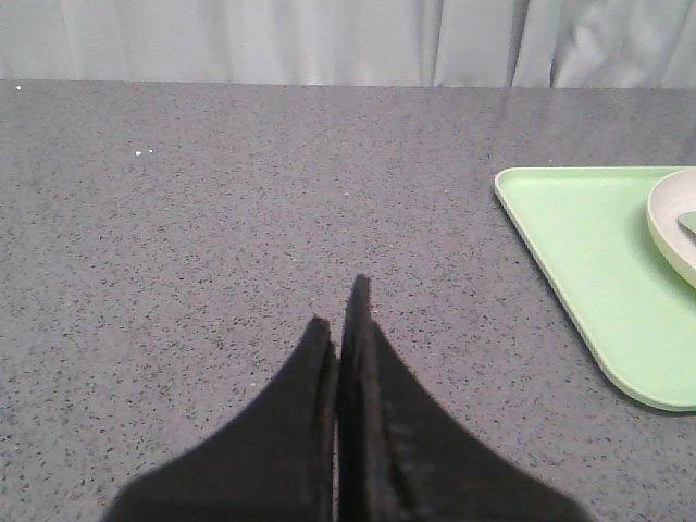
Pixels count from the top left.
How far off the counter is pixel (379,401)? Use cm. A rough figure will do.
About 19 cm.
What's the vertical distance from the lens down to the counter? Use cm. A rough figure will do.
About 26 cm.
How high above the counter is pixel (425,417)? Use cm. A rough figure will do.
About 19 cm.
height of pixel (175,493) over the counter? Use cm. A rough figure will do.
About 21 cm.
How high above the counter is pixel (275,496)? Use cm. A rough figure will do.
About 21 cm.
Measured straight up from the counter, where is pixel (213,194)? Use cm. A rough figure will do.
About 0 cm.
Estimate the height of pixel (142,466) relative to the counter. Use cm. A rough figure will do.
About 0 cm.
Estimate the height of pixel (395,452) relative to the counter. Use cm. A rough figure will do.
About 20 cm.
